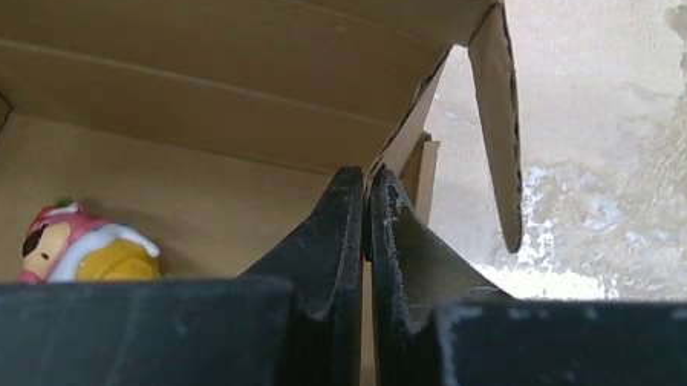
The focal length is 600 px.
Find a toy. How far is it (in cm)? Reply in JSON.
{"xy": [72, 245], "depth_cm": 20.2}
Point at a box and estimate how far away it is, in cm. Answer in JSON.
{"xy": [170, 62], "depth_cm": 18.9}
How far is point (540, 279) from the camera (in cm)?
23.9
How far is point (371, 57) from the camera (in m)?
0.164
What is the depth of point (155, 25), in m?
0.170
